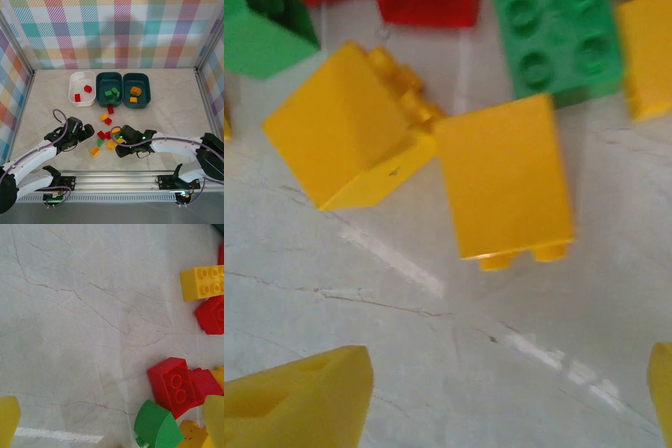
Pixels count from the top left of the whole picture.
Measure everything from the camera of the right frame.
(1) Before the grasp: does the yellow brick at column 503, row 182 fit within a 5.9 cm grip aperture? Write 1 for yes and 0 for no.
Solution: 1
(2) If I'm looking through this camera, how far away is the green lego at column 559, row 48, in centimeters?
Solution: About 10.1 cm.
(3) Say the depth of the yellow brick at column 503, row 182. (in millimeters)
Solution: About 96 mm.
